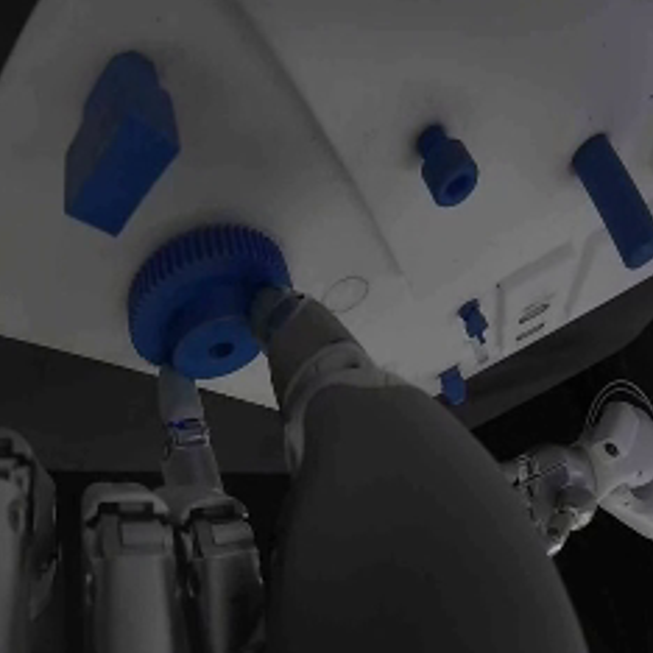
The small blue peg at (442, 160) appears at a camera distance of 3.7 in.
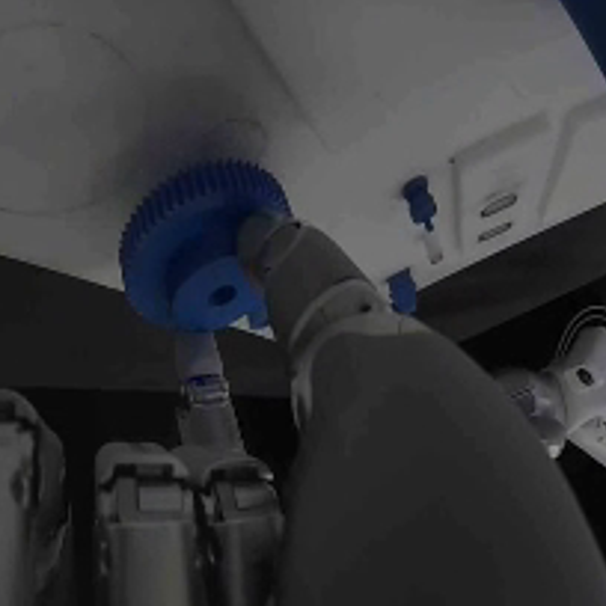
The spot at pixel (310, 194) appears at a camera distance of 7.0 in.
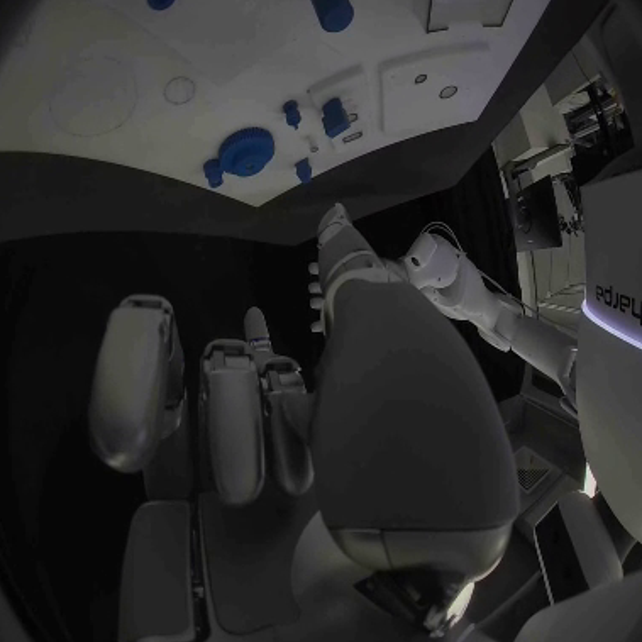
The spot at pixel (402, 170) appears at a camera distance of 16.3 in.
